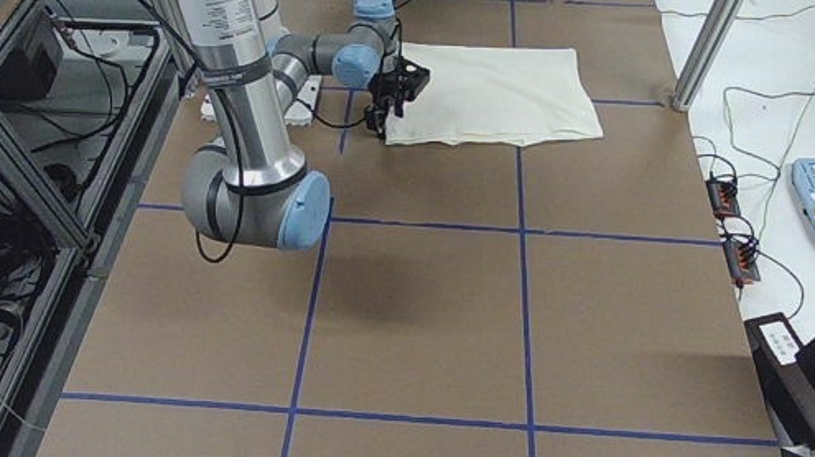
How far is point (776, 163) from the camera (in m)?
1.485
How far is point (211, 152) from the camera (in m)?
0.931
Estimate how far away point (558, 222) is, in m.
1.255
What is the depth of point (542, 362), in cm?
107.2
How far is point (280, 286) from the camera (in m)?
1.161
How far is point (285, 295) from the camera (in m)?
1.152
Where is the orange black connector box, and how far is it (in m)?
(721, 193), 1.380 m
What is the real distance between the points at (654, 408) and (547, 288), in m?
0.278
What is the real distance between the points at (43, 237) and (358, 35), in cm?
151.5
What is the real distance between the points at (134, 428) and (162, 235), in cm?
39.0
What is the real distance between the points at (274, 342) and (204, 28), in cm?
58.6
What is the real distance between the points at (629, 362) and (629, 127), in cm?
59.6
